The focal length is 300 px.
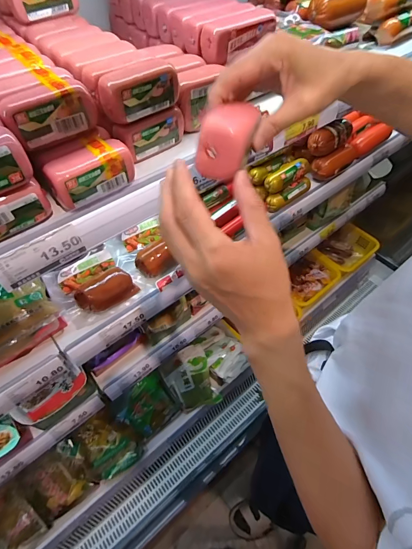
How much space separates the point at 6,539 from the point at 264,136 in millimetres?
1032

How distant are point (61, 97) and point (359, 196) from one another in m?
1.03

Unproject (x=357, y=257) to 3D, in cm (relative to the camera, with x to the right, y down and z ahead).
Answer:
(65.7, -7.3, 130.8)

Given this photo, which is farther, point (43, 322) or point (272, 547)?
point (272, 547)

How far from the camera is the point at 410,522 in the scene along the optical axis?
8.39 inches

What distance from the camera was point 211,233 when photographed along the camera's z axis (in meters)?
0.23

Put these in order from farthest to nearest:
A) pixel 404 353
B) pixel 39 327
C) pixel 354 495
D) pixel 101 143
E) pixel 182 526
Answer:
pixel 182 526 → pixel 39 327 → pixel 101 143 → pixel 404 353 → pixel 354 495

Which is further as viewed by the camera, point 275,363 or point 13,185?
point 13,185

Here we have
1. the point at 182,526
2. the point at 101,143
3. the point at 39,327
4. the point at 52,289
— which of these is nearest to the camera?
the point at 101,143

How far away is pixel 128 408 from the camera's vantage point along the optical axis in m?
0.93

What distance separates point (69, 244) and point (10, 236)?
6.0 centimetres

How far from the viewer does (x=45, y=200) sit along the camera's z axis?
342mm

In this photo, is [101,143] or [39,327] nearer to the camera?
[101,143]

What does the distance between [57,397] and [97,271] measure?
30.4 cm

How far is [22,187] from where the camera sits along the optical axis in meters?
0.32

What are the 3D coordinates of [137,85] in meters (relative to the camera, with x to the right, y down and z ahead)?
(-0.082, -0.227, 0.360)

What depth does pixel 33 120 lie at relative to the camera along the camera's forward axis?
12.76 inches

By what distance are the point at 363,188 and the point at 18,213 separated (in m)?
1.08

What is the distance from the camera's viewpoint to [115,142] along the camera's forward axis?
0.37 m

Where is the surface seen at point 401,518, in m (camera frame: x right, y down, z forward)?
(0.142, 0.178, 0.218)

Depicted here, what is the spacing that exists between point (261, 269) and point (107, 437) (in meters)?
0.84

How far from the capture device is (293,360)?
0.25 m

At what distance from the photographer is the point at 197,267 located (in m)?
0.24
